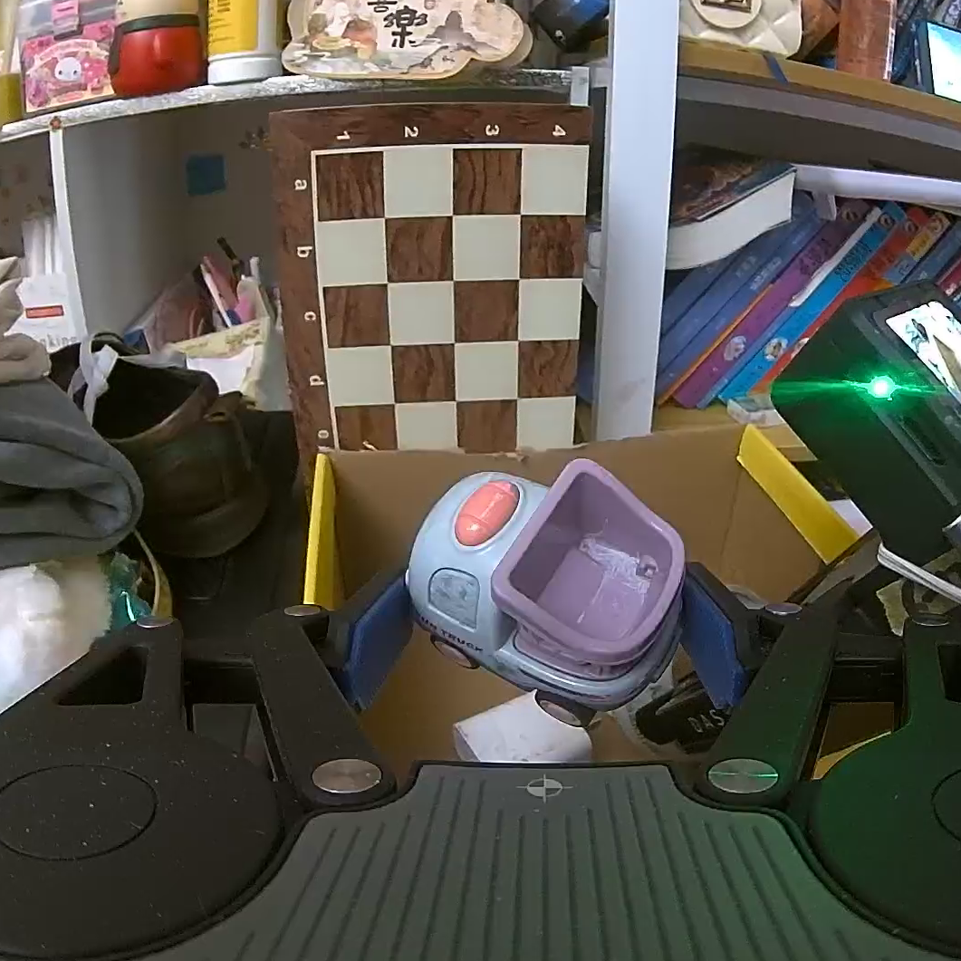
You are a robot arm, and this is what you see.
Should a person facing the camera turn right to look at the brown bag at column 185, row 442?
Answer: yes
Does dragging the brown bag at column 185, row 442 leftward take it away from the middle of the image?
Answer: yes
